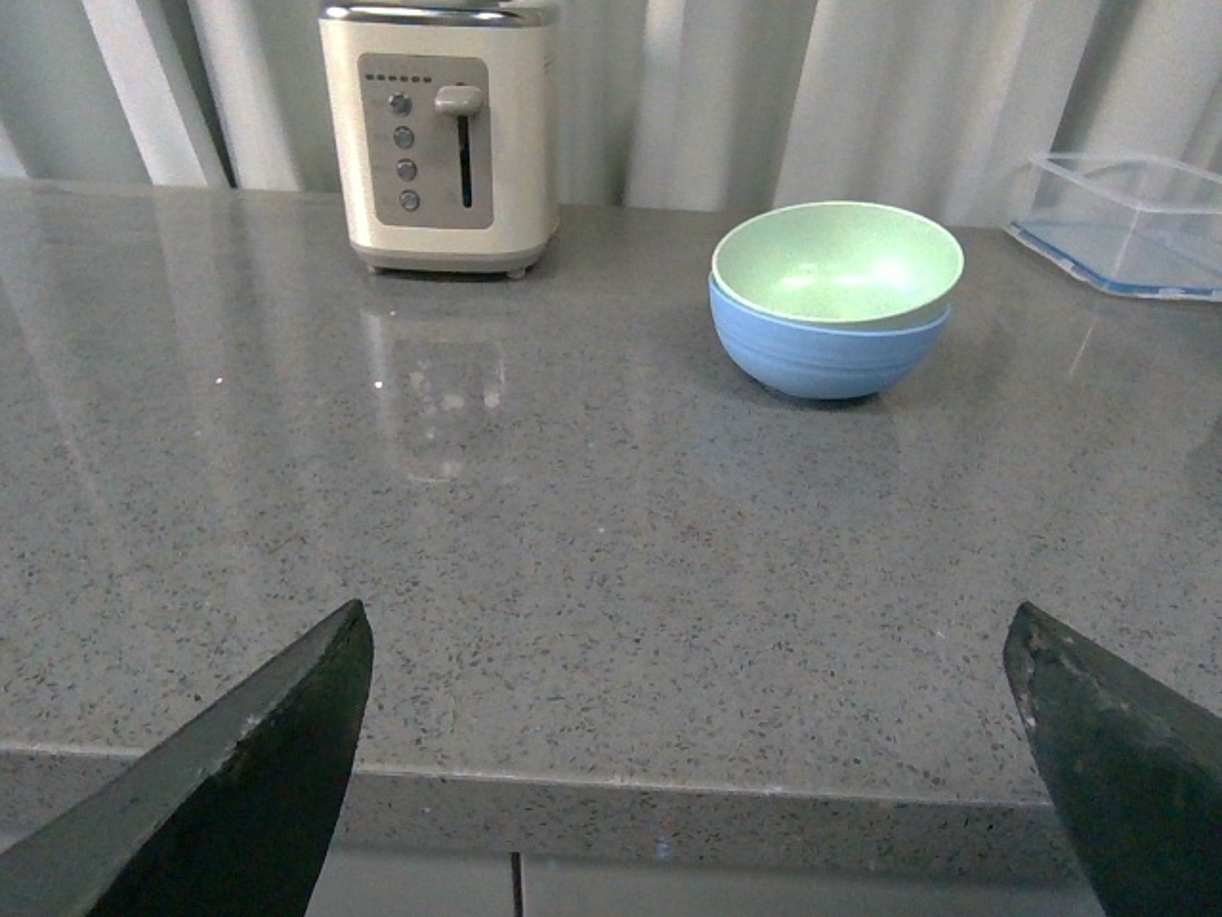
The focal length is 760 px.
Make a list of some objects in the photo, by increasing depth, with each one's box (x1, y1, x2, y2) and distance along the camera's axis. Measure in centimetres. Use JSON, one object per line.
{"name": "blue bowl", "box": [708, 275, 951, 399], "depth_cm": 39.5}
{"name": "green bowl", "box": [712, 203, 964, 331], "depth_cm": 47.3}
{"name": "cream toaster", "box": [319, 0, 559, 275], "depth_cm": 50.0}
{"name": "clear plastic container", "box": [1008, 155, 1222, 300], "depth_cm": 61.6}

